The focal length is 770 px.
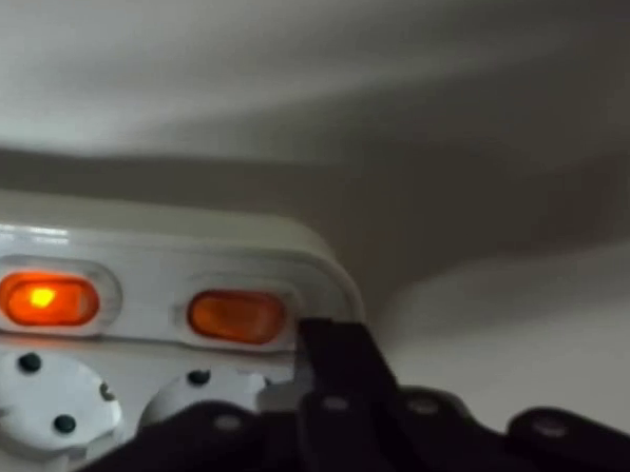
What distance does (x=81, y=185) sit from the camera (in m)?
0.190

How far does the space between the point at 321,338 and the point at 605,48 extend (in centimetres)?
10.8

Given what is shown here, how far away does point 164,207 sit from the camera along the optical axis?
17.7 cm

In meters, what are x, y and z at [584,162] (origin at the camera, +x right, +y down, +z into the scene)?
(0.068, -0.019, 0.216)

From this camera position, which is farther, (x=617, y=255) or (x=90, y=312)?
(x=617, y=255)

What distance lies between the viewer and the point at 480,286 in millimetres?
221

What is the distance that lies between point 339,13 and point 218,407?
0.359 feet

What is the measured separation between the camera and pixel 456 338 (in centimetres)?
22.4

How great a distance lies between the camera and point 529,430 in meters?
0.125

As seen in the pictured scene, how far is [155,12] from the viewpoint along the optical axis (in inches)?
7.17

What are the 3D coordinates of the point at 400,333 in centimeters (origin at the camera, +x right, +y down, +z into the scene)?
(2.3, 2.7, 22.0)

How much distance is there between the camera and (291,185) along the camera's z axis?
0.201 meters

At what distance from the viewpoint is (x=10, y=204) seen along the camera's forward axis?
0.539 feet

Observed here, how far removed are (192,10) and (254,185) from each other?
4.5cm

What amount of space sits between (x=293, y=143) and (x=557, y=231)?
76mm

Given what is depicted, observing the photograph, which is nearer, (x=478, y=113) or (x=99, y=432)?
(x=99, y=432)

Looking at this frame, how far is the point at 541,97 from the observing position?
0.682 ft

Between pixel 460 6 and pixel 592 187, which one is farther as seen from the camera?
pixel 592 187

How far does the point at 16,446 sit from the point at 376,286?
0.337 ft

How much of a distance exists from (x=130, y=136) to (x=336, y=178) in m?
0.053

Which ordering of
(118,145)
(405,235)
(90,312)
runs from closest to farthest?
(90,312) < (118,145) < (405,235)

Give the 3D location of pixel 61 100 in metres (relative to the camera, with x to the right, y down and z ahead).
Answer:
(-0.061, -0.033, 0.183)

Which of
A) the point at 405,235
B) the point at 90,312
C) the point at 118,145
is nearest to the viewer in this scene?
the point at 90,312
